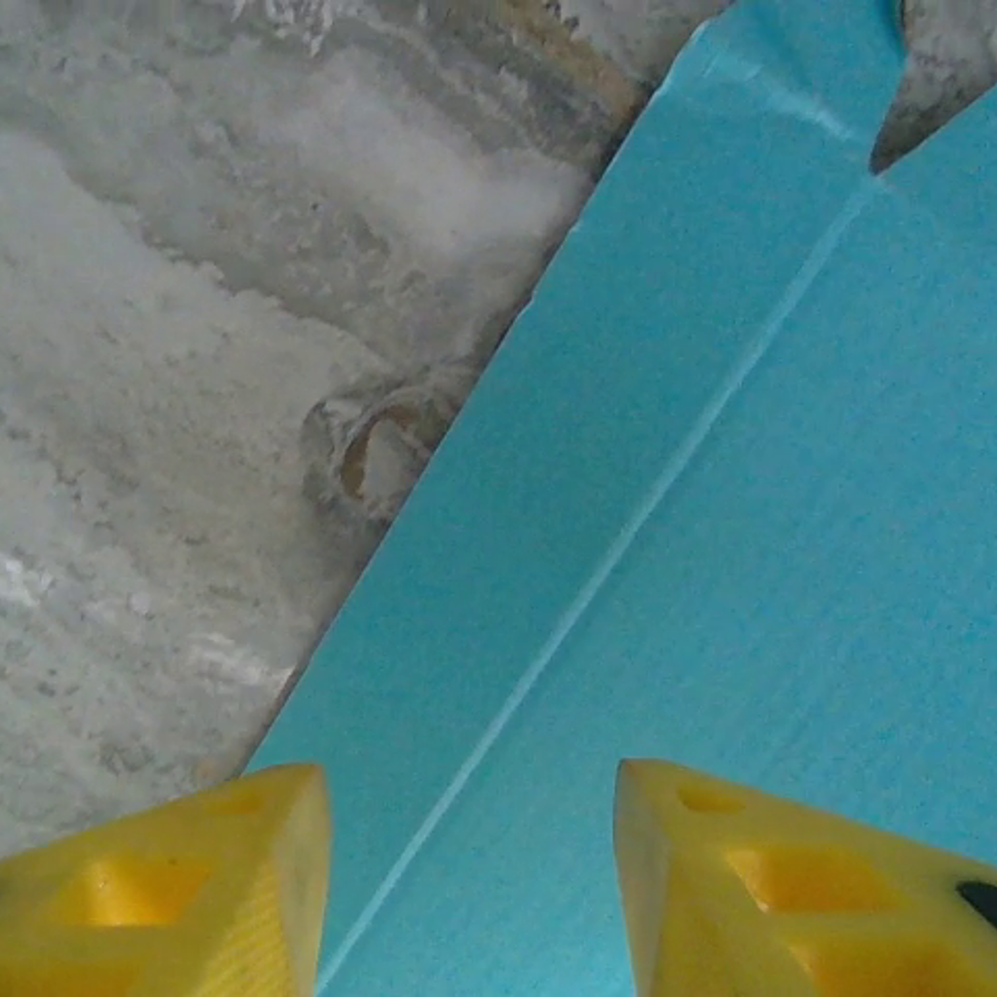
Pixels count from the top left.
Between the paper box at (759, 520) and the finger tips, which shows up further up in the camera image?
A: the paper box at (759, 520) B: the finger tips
A
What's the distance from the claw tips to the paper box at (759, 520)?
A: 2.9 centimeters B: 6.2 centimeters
B
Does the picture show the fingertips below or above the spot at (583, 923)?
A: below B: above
B
